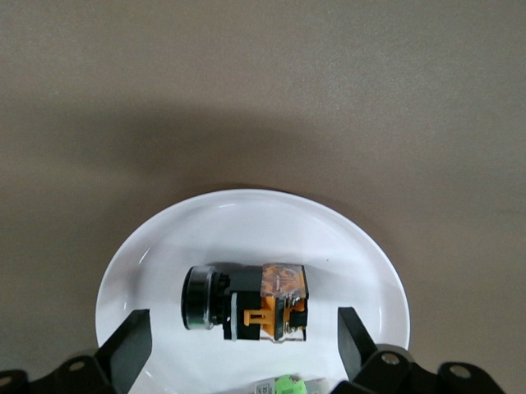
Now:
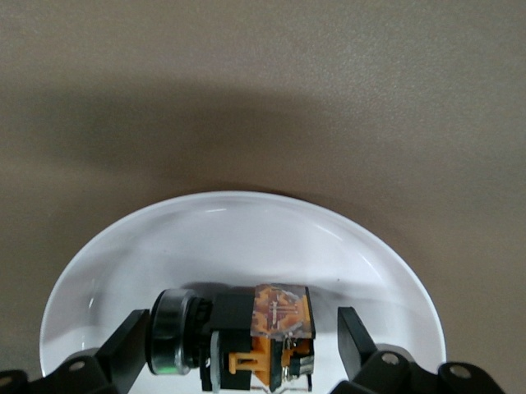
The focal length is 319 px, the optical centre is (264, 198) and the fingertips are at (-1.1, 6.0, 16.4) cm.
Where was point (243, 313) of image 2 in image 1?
[254, 282]
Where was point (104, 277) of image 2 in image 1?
[144, 258]
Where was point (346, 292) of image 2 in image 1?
[333, 270]
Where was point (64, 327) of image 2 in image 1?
[113, 295]
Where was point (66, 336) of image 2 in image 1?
[113, 303]
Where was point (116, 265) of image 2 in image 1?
[153, 249]
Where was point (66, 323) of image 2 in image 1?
[115, 293]
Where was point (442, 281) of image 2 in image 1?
[408, 262]
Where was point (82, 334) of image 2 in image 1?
[125, 301]
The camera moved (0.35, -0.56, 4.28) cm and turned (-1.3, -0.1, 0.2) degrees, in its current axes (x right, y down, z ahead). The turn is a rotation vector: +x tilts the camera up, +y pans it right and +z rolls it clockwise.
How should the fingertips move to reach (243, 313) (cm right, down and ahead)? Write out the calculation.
Same point in image 1: (254, 282)
Lens distortion: small
Corrected for the turn = (254, 282) rotated by (1.3, 0.1, -0.2) degrees = (255, 274)
Shift in y = 274 - 313 = -39 px
Pixels from centre = 274 - 198 = 76 px
Depth = (focal length * move down - pixels from centre * move ahead) / shift = (319 * (-0.56) - 76 * 4.28) / (-39) = (-178.64 - 325.28) / (-39) = -503.92 / (-39) = 12.9 cm
Right of the camera = (x - centre x) * depth / focal length = (243 - 264) * 12.9 / 319 = -0.8 cm
Down from the camera = (y - centre y) * depth / focal length = (313 - 198) * 12.9 / 319 = 4.7 cm
Offset = (right, down, depth) - fingertips = (-0.8, 4.7, 12.9) - (-1.1, 6.0, 16.4) = (0.3, -1.3, -3.5) cm
Between the fingers? maybe
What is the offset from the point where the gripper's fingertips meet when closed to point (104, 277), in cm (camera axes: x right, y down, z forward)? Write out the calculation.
Same point in image 1: (144, 258)
Lens distortion: small
Corrected for the turn = (144, 258) rotated by (1.3, 0.1, -0.2) degrees = (145, 251)
Shift in x = 145 - 104 = 41 px
Pixels from centre = 145 - 264 = -119 px
Depth = (focal length * move right - pixels from centre * move ahead) / shift = (319 * 0.35 - (-119) * 4.28) / 41 = (111.65 - (-509.32)) / 41 = 620.97 / 41 = 15.1 cm
Right of the camera = (x - centre x) * depth / focal length = (104 - 264) * 15.1 / 319 = -7.6 cm
Down from the camera = (y - centre y) * depth / focal length = (277 - 198) * 15.1 / 319 = 3.7 cm
Offset = (right, down, depth) - fingertips = (-7.6, 3.7, 15.1) - (-1.1, 6.0, 16.4) = (-6.5, -2.3, -1.3) cm
Between the fingers? no
